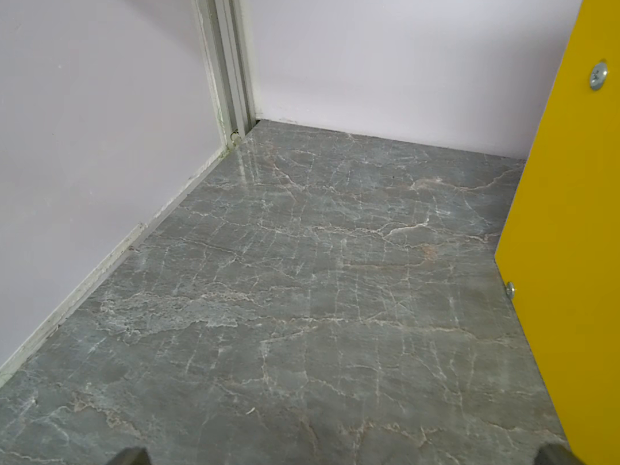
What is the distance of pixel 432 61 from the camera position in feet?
1.310

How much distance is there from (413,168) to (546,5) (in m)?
0.175

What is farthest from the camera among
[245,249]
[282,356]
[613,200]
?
[245,249]

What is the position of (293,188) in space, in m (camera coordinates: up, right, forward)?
(0.038, -0.013, 0.365)

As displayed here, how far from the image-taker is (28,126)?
0.279m

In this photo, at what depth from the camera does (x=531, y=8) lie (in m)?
0.347

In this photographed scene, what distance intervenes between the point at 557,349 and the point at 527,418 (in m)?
0.038

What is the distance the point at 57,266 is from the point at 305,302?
0.639 ft

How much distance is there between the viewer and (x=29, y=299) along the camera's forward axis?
28.9 cm

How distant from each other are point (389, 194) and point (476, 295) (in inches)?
4.85

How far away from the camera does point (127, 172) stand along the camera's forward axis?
0.362m

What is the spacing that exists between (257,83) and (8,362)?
0.358 metres

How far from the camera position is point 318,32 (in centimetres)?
42.5

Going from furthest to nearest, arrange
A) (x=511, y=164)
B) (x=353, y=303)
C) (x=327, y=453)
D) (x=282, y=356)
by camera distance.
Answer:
(x=511, y=164) → (x=353, y=303) → (x=282, y=356) → (x=327, y=453)

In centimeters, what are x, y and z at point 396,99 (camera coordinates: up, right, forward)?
(13.7, 9.8, 43.3)

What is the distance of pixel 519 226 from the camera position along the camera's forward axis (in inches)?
9.53

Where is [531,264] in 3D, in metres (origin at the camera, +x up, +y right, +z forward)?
(-0.018, 0.135, 0.226)

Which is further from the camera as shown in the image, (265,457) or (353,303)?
(353,303)

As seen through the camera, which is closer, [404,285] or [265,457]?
[265,457]

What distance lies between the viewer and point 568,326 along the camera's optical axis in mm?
186

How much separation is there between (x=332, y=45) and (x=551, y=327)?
0.343m

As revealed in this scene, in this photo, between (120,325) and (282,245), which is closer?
(120,325)

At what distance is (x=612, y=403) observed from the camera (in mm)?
154
